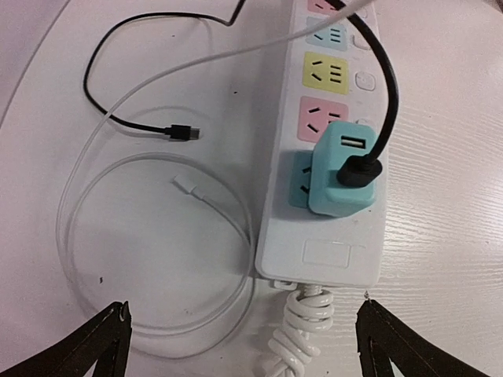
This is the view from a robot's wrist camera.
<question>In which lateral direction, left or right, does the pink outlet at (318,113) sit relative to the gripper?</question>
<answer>Right</answer>
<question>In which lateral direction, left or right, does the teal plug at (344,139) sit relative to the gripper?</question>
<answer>Right</answer>
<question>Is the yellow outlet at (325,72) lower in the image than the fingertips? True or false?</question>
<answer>False</answer>
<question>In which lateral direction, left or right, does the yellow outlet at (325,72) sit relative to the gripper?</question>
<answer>Right</answer>
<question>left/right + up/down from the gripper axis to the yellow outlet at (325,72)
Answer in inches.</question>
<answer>Right 2.3 in, up 3.3 in</answer>
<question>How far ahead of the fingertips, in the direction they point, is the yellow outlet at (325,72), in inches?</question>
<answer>5.3 in</answer>
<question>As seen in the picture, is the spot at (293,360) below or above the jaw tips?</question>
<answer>Below</answer>
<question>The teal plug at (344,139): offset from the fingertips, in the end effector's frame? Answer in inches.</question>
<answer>Right 1.8 in, up 2.2 in, forward 2.1 in</answer>
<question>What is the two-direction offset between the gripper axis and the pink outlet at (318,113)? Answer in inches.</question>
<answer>Right 2.0 in, up 2.3 in</answer>
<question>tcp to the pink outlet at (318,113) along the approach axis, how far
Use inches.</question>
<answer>4.4 in</answer>
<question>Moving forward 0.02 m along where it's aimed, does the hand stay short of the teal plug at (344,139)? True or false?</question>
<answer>True</answer>
